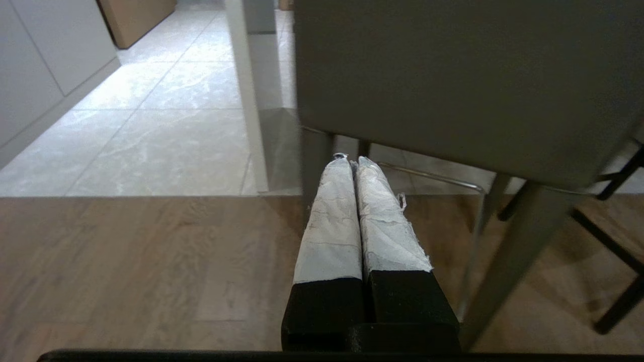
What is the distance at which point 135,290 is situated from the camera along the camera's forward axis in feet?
2.79

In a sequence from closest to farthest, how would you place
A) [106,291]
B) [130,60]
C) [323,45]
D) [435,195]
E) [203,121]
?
[323,45] → [106,291] → [435,195] → [203,121] → [130,60]

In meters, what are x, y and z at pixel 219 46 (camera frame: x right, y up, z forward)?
(-0.666, 0.908, 2.112)

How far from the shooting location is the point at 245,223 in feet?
3.35

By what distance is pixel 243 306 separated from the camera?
2.691 ft

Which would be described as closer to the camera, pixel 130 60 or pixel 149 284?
pixel 149 284

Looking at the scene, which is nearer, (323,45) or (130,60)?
(323,45)

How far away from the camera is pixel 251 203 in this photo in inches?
42.69

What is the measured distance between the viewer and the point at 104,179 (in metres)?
1.17

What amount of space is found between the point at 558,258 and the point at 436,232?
343 mm

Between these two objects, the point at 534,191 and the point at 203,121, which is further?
the point at 203,121

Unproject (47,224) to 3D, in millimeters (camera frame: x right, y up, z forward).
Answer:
(-856, -117, 1011)

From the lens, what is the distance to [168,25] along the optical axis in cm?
244.3

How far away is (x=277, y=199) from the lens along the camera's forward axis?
3.607 feet

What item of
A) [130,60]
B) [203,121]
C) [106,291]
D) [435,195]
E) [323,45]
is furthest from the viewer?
[130,60]

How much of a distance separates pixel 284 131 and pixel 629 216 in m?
1.24

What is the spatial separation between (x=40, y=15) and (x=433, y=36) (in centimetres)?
173.3

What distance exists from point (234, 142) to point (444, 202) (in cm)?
83.2

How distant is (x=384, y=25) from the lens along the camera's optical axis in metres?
0.34

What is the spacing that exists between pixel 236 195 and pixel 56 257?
53.1 centimetres

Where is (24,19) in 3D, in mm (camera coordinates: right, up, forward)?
(-1170, 660, 1281)

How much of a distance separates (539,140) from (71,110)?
1.85 metres

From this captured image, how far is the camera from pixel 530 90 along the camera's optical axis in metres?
0.32
